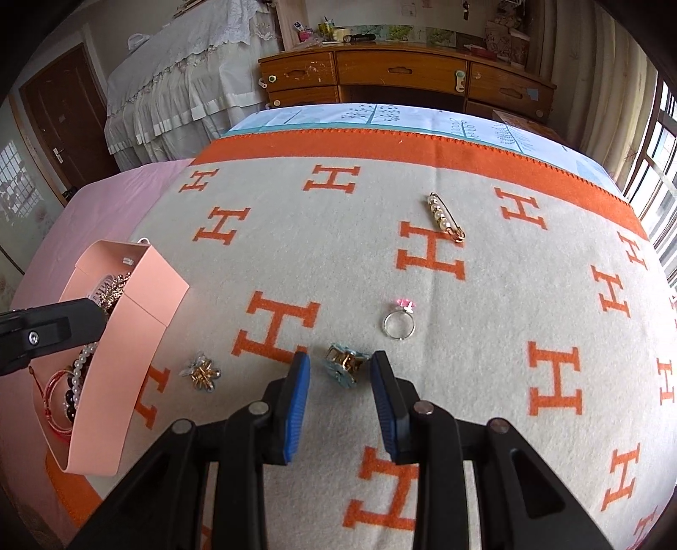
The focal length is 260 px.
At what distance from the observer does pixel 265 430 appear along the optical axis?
7.0cm

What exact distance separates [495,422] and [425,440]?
0.080ft

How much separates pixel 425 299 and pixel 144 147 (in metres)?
1.852

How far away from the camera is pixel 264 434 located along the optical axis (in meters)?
0.069

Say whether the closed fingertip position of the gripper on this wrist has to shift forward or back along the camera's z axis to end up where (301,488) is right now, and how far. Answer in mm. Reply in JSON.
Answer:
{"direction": "back", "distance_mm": 31}

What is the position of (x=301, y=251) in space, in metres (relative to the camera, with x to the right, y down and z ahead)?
(-0.026, -0.028, 0.176)

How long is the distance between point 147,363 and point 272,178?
0.199 metres

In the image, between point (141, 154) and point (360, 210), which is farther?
point (141, 154)

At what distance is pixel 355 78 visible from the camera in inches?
29.25

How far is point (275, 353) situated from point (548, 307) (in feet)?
0.574

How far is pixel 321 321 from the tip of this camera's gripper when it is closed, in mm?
28

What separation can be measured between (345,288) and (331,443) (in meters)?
0.089

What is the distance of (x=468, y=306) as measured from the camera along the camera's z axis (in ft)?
0.457

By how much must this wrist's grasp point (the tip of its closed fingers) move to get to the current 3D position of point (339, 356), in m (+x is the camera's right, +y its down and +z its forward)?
(-0.001, -0.004, 0.001)

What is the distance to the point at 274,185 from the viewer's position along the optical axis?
22.6 centimetres

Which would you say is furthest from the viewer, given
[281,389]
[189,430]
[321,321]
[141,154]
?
[141,154]

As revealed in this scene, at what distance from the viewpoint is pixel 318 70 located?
0.737 meters

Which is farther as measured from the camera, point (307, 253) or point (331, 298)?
point (307, 253)

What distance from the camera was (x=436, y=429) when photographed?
6.5 centimetres

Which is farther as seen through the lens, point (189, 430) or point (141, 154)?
point (141, 154)

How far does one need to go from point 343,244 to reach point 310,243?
0.023 metres

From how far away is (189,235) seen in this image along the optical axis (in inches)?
8.09

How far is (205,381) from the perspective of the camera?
5.12 inches

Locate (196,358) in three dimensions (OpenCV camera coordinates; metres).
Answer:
(-0.089, 0.042, 0.139)

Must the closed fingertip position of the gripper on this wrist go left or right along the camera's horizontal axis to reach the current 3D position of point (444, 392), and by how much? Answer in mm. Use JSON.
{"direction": "right", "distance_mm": 52}

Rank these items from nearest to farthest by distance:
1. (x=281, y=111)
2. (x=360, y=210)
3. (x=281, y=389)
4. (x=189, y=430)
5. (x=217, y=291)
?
(x=189, y=430)
(x=281, y=389)
(x=217, y=291)
(x=360, y=210)
(x=281, y=111)

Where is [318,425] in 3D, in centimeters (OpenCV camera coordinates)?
(-1.0, 6.6, 11.6)
